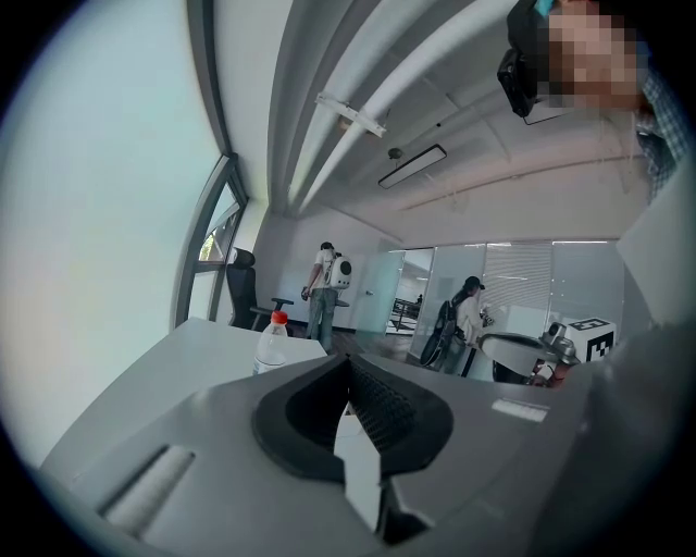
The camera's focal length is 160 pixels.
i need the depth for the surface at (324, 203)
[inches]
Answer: It's roughly 127.8 inches from the lens.
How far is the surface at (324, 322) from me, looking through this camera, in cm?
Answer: Depth: 237.7 centimetres.
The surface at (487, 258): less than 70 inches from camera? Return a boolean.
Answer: False
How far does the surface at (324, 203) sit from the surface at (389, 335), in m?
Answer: Looks like 3.610 metres.
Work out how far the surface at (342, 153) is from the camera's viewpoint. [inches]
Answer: About 41.7 inches from the camera.
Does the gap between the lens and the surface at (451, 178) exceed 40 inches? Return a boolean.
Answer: True
